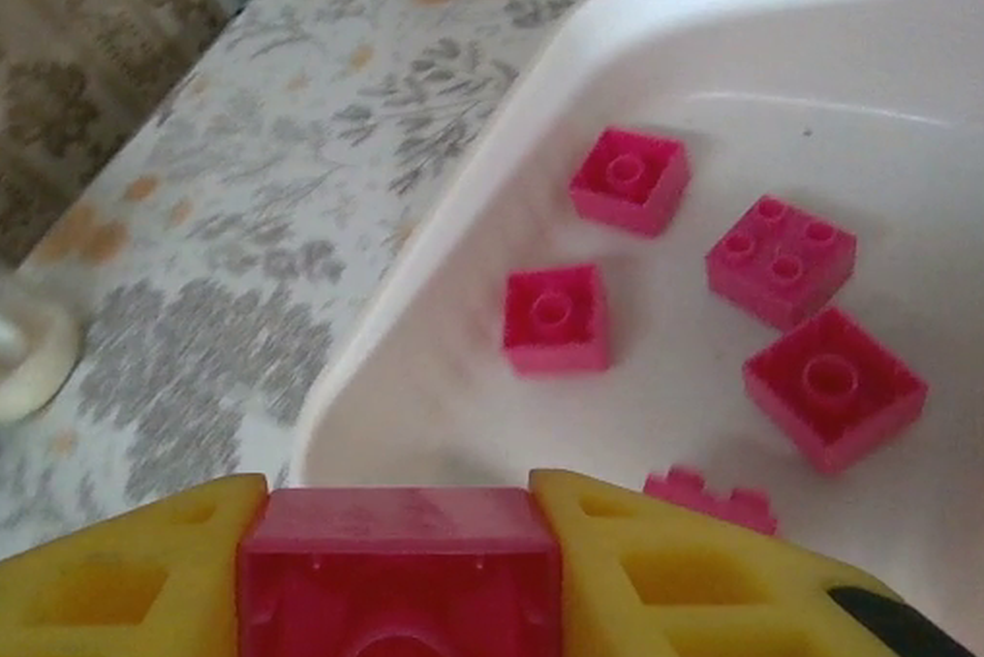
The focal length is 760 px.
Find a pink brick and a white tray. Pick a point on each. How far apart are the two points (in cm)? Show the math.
Pink brick: at (401, 553), depth: about 7.0 cm
White tray: at (847, 72), depth: about 26.3 cm
Gap across the image: about 18.1 cm
Depth gap = 26.3 - 7.0 = 19.3 cm
Distance = sqrt(gap across the image^2 + depth gap^2) = sqrt(18.1^2 + 19.3^2) = 26.5 cm
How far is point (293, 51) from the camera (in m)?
0.46
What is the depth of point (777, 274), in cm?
22.9
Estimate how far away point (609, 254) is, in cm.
27.9
